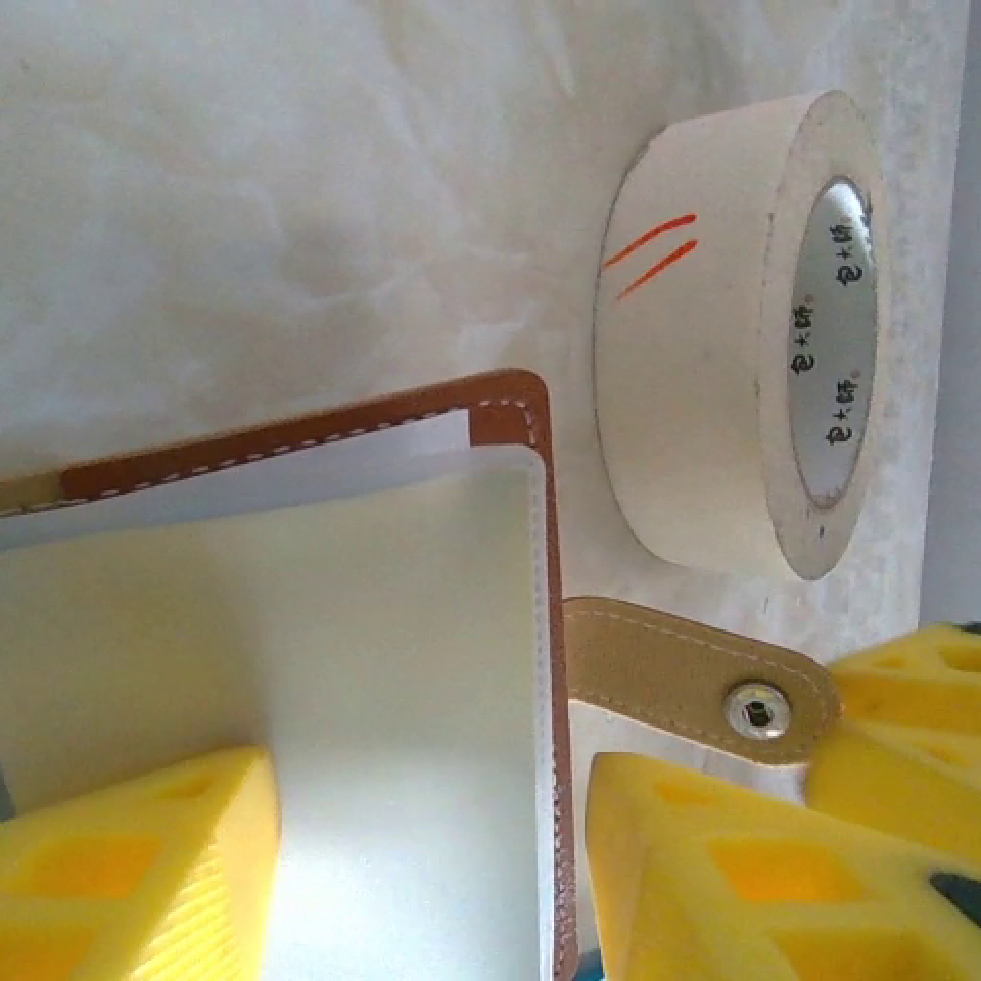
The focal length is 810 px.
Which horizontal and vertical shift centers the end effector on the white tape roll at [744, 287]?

Right: 6.1 cm, up: 4.0 cm.

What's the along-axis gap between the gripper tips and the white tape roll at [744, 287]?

Approximately 9.0 cm.

